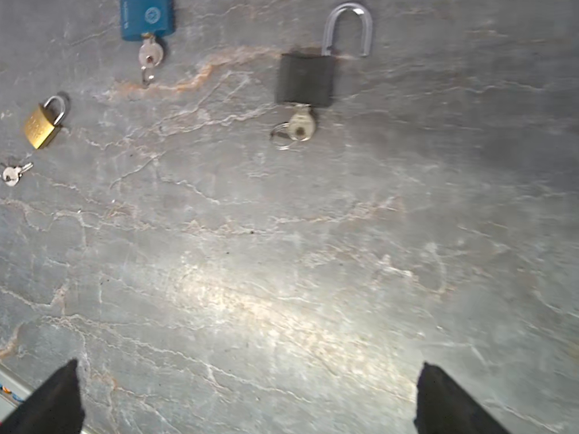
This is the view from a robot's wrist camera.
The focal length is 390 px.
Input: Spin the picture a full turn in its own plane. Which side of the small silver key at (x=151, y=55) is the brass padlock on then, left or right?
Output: left
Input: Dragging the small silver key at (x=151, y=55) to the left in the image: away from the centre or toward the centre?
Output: away from the centre
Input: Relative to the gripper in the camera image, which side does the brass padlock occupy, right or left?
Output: left
